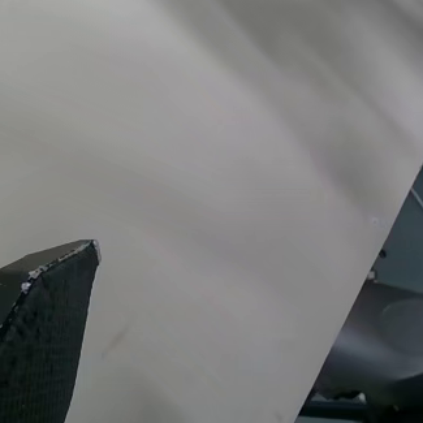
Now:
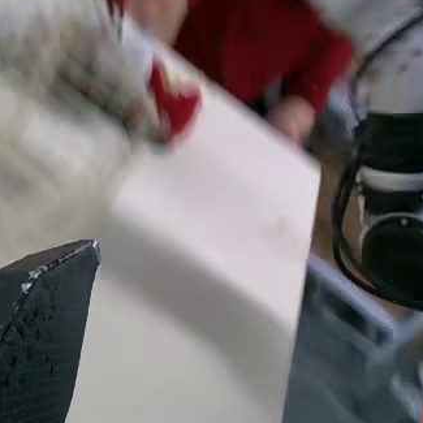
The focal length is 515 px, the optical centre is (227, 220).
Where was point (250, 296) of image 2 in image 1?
[422, 4]
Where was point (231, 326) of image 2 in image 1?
[396, 19]
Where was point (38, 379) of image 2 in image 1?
on the gripper
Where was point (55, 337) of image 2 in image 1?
on the gripper
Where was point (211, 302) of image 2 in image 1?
out of view
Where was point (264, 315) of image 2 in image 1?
out of view
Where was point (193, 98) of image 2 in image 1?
out of view
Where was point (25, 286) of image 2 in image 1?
on the gripper
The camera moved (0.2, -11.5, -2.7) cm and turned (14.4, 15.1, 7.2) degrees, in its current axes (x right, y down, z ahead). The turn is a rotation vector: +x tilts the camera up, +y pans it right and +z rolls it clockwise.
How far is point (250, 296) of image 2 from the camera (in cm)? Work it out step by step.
Same point in image 1: (422, 4)
Lens distortion: small
Without the rotation = (422, 4) rotated by (-14.4, -15.1, -7.2) degrees = (252, 140)
Shift in y = 140 − 296 = -156 px
Pixels from centre = 140 − 220 = -80 px
Depth = (focal length × move down − pixels from centre × move ahead) ÷ shift = (515 × (-11.5) − (-80) × (-2.7)) ÷ (-156) = (-5922.5 − 216) ÷ (-156) = -6138.5 ÷ (-156) = 39.3 cm
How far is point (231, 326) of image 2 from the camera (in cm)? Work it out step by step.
Same point in image 1: (396, 19)
Lens distortion: small
Without the rotation = (396, 19) rotated by (-14.4, -15.1, -7.2) degrees = (233, 154)
Shift in y = 154 − 326 = -172 px
Pixels from centre = 154 − 220 = -66 px
Depth = (focal length × move down − pixels from centre × move ahead) ÷ shift = (515 × (-11.5) − (-66) × (-2.7)) ÷ (-172) = (-5922.5 − 178.2) ÷ (-172) = -6100.7 ÷ (-172) = 35.5 cm
